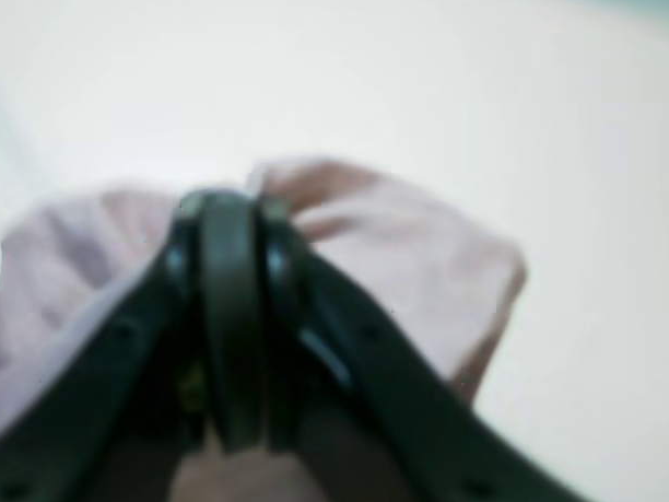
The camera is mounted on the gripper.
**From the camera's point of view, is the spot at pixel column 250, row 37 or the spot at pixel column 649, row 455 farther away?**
The spot at pixel column 250, row 37.

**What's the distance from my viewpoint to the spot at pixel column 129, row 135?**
32 cm.

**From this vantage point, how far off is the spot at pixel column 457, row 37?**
36 cm.

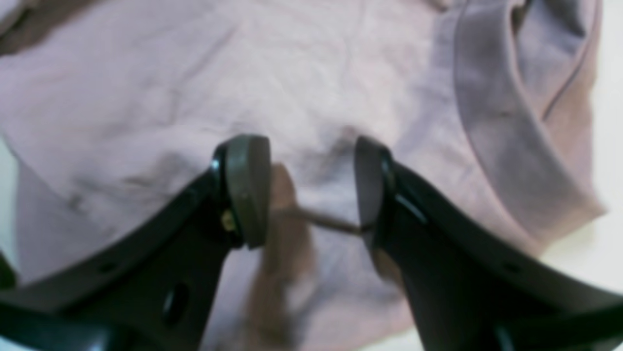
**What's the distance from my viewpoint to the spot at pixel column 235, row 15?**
13 cm.

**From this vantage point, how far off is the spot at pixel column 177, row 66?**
14 cm.

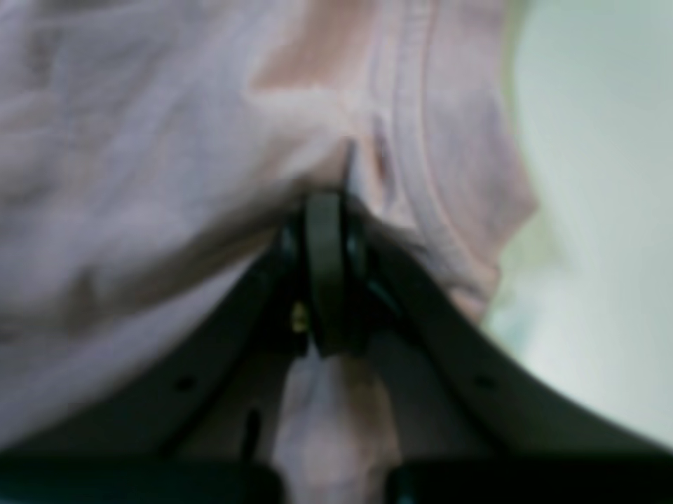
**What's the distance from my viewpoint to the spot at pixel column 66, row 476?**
4 cm.

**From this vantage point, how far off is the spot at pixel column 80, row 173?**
11 cm.

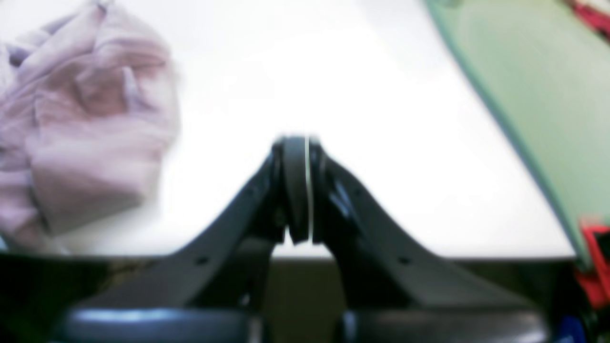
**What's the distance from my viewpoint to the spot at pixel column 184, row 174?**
23 cm.

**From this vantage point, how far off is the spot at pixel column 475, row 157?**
26 cm.

